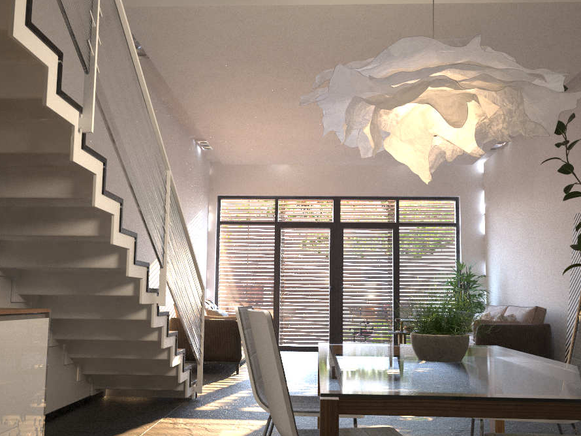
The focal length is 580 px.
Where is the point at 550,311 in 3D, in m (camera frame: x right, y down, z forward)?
(3.43, 1.24, 7.60)

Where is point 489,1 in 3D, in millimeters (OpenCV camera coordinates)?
(1651, -1789, 4863)

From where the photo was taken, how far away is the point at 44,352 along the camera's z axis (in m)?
3.03

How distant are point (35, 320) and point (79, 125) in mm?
1023

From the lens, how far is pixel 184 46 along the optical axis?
5749 millimetres

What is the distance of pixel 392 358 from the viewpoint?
95.4 inches

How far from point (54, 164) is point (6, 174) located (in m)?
0.29

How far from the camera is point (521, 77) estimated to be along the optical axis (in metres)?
2.08

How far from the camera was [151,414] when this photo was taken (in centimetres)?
466

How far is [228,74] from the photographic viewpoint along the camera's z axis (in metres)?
6.44

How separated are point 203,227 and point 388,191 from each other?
3501 mm

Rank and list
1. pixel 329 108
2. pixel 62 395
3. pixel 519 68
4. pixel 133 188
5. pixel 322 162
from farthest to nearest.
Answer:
pixel 322 162 → pixel 62 395 → pixel 133 188 → pixel 329 108 → pixel 519 68

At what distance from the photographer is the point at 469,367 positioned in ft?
6.97

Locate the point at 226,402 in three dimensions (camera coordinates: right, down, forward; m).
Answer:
(-0.59, 1.70, 5.28)

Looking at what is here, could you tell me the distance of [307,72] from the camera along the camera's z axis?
638 centimetres

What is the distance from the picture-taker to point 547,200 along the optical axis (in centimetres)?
780

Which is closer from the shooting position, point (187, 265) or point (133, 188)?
point (133, 188)

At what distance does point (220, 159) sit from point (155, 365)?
5880 mm

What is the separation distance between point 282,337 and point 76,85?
6.90m

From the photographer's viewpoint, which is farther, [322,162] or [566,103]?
[322,162]

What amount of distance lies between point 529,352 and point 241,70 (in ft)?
15.8

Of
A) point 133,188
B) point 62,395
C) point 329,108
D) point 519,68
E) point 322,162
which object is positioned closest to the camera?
point 519,68
